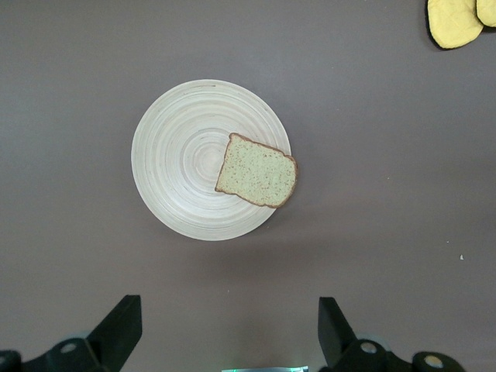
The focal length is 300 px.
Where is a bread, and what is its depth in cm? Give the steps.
Pixel: (257, 172)
Opposite edges: (224, 161), (294, 186)
Apparent span = √((294 − 224)² + (186 − 161)²) = 74 px
Actual span ≈ 13.8 cm
Distance = focal length × actual span / apparent span = 300 × 13.8 / 74 = 55.9 cm
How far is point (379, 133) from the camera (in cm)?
56.6
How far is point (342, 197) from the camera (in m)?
0.591
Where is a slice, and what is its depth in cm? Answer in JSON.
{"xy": [455, 25], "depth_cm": 51.3}
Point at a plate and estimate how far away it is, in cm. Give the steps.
Pixel: (181, 136)
Opposite edges: (186, 235), (229, 83)
Apparent span = √((229 − 186)² + (235 − 83)²) = 158 px
Actual span ≈ 29.4 cm
Distance = focal length × actual span / apparent span = 300 × 29.4 / 158 = 55.8 cm
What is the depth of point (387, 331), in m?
0.635
